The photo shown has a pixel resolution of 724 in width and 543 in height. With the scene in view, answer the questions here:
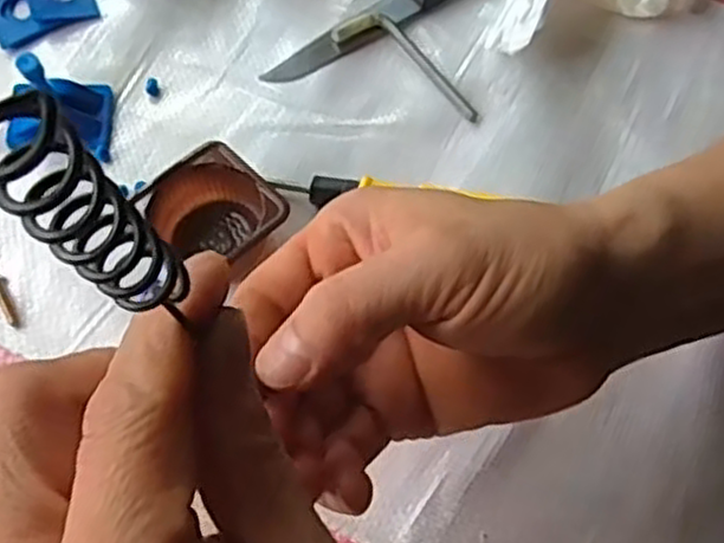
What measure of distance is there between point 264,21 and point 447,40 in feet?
0.305

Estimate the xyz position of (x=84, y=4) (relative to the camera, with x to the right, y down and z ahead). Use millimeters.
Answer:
(-139, -134, 420)

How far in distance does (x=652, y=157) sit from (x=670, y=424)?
0.428 ft

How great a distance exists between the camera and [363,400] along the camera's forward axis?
26.5 cm

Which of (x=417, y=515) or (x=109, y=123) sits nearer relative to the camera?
(x=417, y=515)

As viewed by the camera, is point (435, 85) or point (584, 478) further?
point (435, 85)

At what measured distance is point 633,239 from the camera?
249mm

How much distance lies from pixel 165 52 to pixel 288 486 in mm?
291

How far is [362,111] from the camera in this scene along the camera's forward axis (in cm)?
39.4

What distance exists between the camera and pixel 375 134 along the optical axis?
388mm

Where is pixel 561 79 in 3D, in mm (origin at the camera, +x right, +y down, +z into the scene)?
(97, -93, 405)

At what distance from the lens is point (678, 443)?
31.6 centimetres

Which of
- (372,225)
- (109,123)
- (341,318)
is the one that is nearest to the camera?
(341,318)

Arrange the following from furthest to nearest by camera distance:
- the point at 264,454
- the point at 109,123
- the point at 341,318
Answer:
the point at 109,123 > the point at 341,318 > the point at 264,454

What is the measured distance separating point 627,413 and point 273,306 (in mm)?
154

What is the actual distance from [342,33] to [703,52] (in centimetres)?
18.0

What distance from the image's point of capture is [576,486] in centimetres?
31.1

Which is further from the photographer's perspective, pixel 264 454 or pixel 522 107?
pixel 522 107

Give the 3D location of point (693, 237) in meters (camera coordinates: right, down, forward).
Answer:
(0.103, -0.011, 0.259)

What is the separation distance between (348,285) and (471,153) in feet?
0.599

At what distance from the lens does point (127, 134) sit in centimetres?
38.7

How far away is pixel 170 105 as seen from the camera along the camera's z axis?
1.294ft

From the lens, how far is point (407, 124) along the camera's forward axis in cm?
39.0
